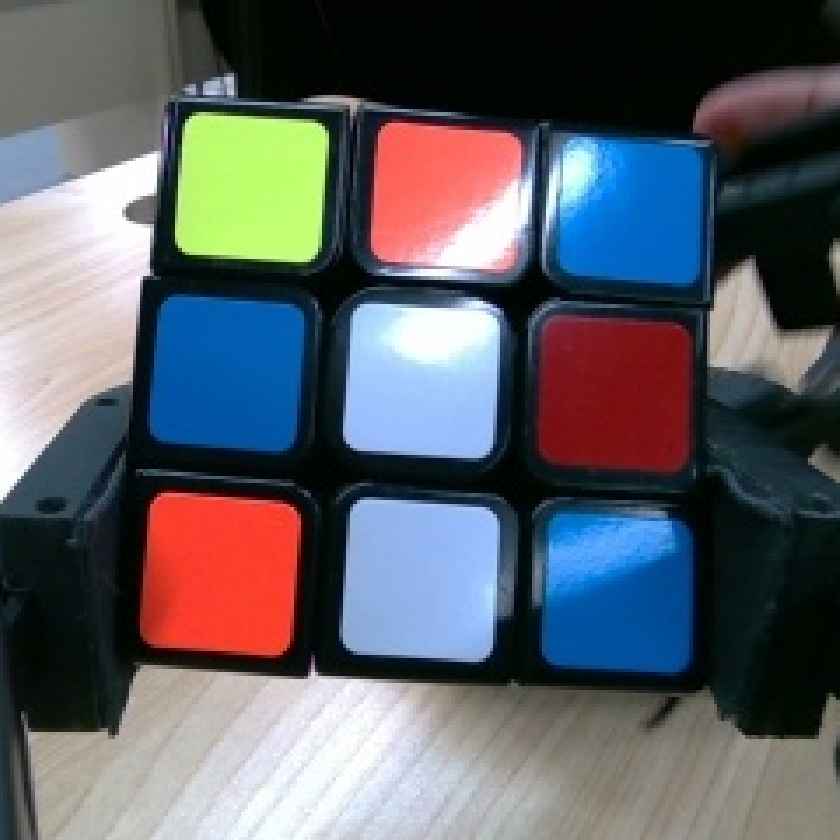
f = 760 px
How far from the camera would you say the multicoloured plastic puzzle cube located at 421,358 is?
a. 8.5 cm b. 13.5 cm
a. 8.5 cm
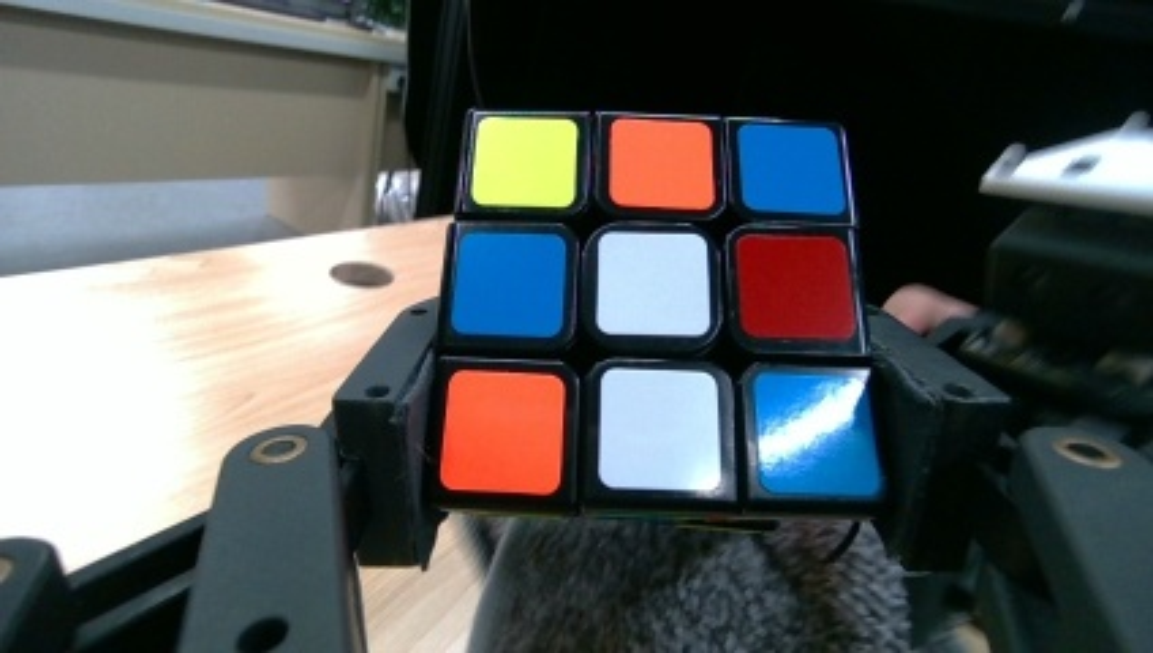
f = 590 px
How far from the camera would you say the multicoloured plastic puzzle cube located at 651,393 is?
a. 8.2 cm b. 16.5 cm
a. 8.2 cm
